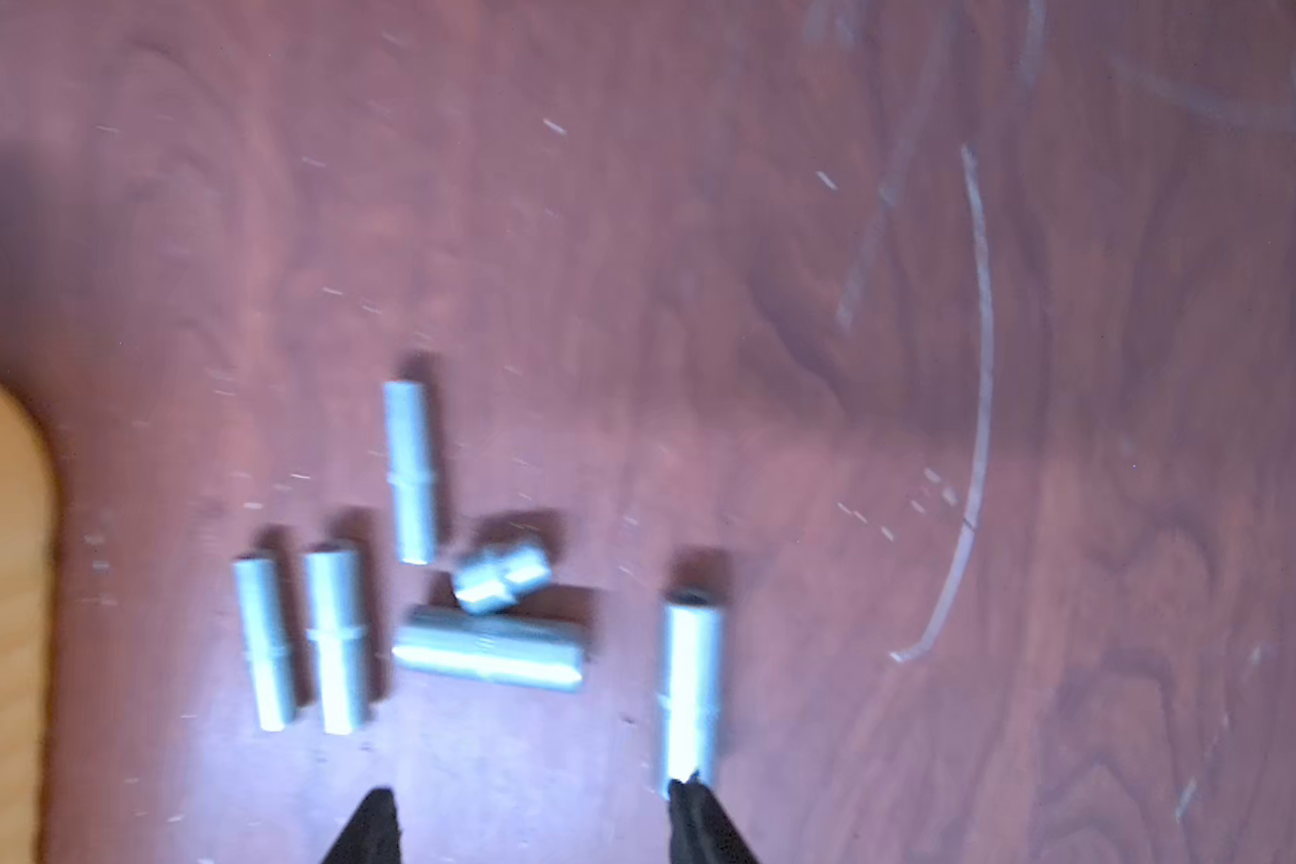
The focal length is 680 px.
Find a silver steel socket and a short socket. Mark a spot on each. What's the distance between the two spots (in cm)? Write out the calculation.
Silver steel socket: pixel (458, 644), depth ~ 17.2 cm
Short socket: pixel (505, 573), depth ~ 17.0 cm
Difference in the image plane ~ 2.1 cm
Depth difference = 17.2 - 17.0 = 0.2 cm
Distance = sqrt(difference in the image plane**2 + depth difference**2) = sqrt(2.1**2 + 0.2**2) = 2.1 cm
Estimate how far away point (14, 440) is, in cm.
19.4
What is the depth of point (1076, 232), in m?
0.151
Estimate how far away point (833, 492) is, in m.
0.166
